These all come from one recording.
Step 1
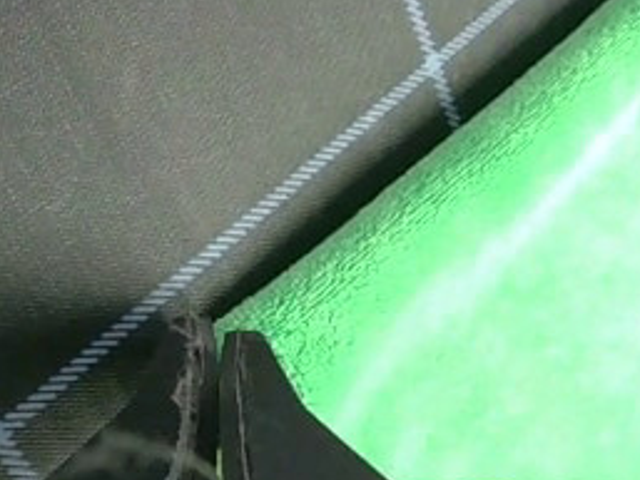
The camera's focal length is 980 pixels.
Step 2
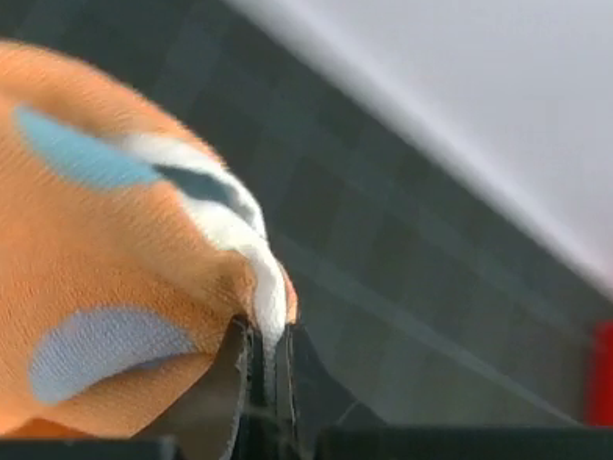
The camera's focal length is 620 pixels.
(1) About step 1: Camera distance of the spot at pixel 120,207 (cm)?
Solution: 14.4
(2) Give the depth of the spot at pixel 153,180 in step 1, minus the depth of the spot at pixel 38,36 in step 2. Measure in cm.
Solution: -28.1
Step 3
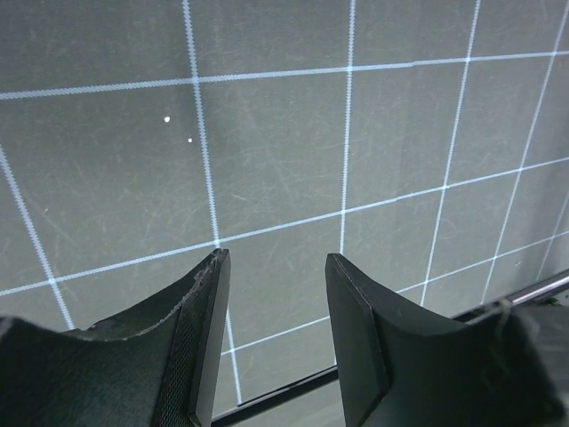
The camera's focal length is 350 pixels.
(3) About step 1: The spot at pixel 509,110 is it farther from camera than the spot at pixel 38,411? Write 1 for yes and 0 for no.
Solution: 1
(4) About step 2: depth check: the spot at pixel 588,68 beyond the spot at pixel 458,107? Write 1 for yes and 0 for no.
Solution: 0
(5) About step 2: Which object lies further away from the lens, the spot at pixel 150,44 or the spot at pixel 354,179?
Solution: spot at pixel 354,179
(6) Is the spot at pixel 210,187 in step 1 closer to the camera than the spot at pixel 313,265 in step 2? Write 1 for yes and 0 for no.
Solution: 1
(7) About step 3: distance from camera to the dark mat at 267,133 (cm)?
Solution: 23.1
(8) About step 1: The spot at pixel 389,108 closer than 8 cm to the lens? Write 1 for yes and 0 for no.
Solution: 0
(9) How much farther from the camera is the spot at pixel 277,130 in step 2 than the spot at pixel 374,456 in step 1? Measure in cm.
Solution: 37.0
